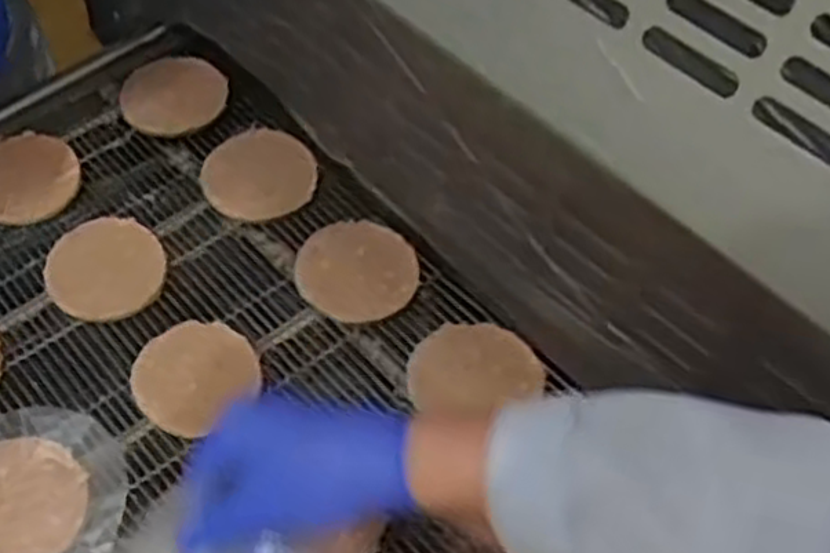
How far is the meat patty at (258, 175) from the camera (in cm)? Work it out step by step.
Opposite edges: (199, 176), (318, 176)
True size ~ 9.0 cm
Size in the image = 318 - 199 = 119 px
Focal length ~ 960 px
Depth = focal length * true size / size in the image = 960 * 9.0 / 119 = 72.6 cm
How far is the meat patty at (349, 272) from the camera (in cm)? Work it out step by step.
Opposite edges: (293, 272), (420, 272)
True size ~ 8.8 cm
Size in the image = 420 - 293 = 127 px
Depth = focal length * true size / size in the image = 960 * 8.8 / 127 = 66.5 cm
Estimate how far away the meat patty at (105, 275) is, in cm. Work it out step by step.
Opposite edges: (43, 269), (168, 269)
True size ~ 8.8 cm
Size in the image = 168 - 43 = 125 px
Depth = focal length * true size / size in the image = 960 * 8.8 / 125 = 67.6 cm
